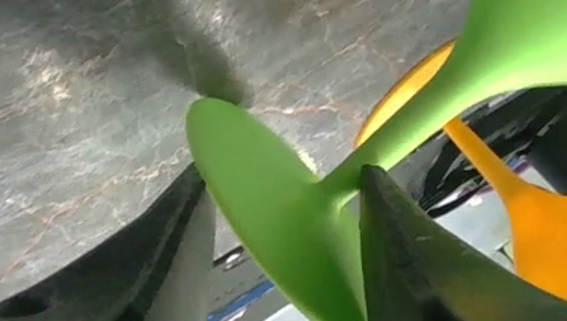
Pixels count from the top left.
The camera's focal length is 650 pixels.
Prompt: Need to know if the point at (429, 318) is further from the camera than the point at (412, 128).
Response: no

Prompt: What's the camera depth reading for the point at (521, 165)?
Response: roughly 0.401 m

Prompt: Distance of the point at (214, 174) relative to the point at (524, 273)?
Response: roughly 0.133 m

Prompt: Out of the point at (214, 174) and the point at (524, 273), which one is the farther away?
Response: the point at (524, 273)

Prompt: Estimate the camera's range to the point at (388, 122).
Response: roughly 0.150 m

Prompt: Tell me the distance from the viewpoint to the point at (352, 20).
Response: roughly 0.178 m

